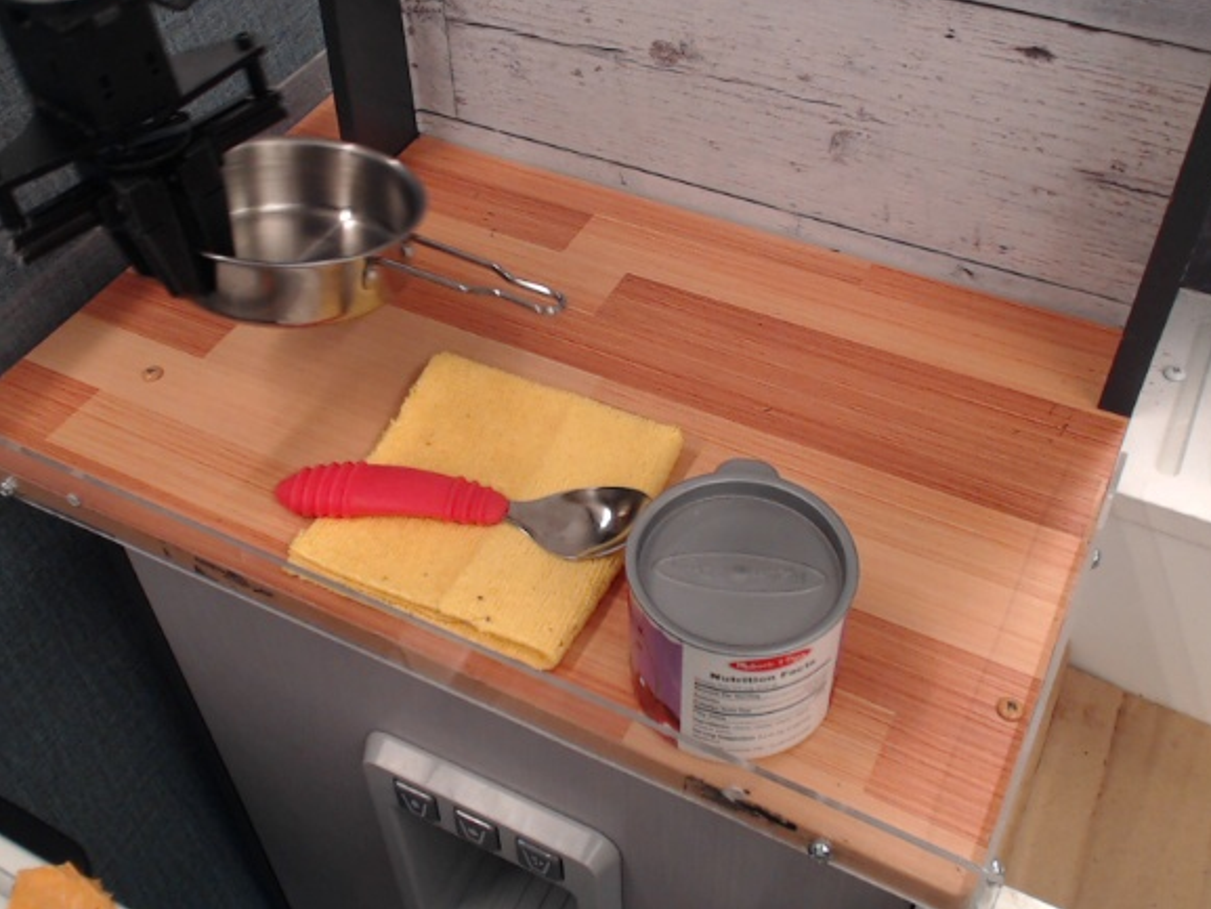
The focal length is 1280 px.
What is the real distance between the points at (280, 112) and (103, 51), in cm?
7.1
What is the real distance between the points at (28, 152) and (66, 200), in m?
0.018
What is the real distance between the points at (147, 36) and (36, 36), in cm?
3.1
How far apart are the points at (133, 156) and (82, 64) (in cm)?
4.4
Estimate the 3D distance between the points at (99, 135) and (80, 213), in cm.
2.6
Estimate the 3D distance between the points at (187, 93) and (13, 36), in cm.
5.2
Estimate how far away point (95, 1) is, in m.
0.348
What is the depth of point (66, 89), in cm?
37.6
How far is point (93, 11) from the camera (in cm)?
35.7
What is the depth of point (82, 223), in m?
0.389
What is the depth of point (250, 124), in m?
0.420
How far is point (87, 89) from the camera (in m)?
0.367
